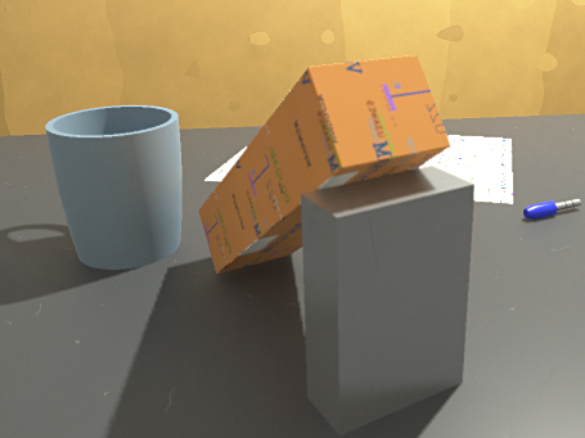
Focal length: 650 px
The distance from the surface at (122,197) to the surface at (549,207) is 340 millimeters.
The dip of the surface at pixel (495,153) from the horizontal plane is 0°.
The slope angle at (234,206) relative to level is 90°.
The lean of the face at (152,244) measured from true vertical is 8°.
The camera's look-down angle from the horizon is 23°.
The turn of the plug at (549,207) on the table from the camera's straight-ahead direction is 71°.
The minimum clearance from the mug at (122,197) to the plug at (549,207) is 279 millimeters.
